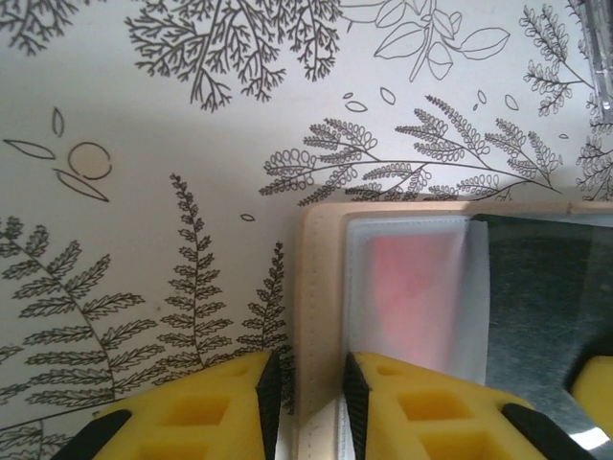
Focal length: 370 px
What's the z-distance of the tan wallet located at [321, 287] from the camera?
3.7 in
depth from camera for pixel [521, 103]
4.7 in
Could you figure out which of pixel [34, 139] and pixel [596, 215] is farther away?
pixel [596, 215]
From where this photo was taken, how far away is pixel [408, 99]?
4.0 in
How much distance lies between the tan wallet located at [321, 287] and pixel [320, 165], point to point?
1.2 in
What distance is there between pixel [408, 99] and pixel [596, 215]?
3.4 in
From this vantage point, how far off is pixel [320, 165]?
3.7 in
For this image, determine the depth of pixel [93, 403].
3.1 in
